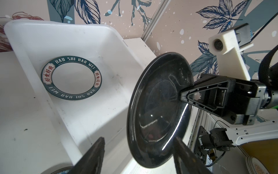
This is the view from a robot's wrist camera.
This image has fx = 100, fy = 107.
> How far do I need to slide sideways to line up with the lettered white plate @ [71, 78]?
Just about 238 millimeters left.
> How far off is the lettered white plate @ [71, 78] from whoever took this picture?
It's 353 millimeters away.
